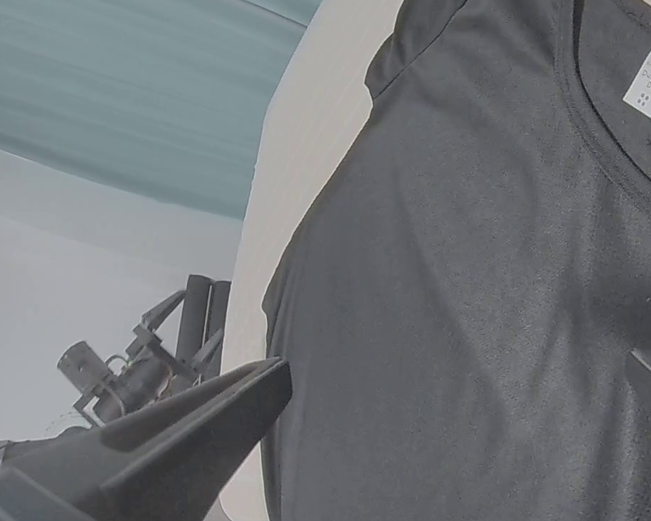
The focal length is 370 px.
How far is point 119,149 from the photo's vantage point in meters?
2.329

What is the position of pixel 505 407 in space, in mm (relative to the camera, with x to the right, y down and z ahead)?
(79, 73, 159)

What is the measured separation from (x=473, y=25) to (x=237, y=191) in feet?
8.964

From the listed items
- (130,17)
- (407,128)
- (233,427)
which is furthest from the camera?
(130,17)

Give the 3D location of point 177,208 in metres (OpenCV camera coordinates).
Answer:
(-1.130, -0.350, 2.844)

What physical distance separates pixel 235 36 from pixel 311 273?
1696 mm

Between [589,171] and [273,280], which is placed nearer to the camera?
[589,171]

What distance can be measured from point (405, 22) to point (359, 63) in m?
0.208

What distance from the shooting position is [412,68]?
295 mm

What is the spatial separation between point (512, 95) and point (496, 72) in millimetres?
27

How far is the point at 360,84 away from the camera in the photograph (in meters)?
0.464

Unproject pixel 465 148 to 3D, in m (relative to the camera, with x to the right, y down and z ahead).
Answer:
(0.086, -0.070, 0.213)

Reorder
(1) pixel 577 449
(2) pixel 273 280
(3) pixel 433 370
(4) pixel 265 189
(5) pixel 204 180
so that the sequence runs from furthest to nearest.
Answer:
(5) pixel 204 180 → (4) pixel 265 189 → (2) pixel 273 280 → (3) pixel 433 370 → (1) pixel 577 449

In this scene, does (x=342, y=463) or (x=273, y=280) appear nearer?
(x=342, y=463)

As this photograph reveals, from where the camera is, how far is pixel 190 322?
2.386 meters

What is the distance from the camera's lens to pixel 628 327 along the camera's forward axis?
107 millimetres

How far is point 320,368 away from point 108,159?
254.2cm

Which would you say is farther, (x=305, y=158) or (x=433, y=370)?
(x=305, y=158)

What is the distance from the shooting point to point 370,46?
0.467m

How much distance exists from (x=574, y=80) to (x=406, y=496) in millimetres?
266

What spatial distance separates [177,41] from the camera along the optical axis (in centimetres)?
172.0

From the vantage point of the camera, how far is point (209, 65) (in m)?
1.843

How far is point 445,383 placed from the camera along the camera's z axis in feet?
0.669
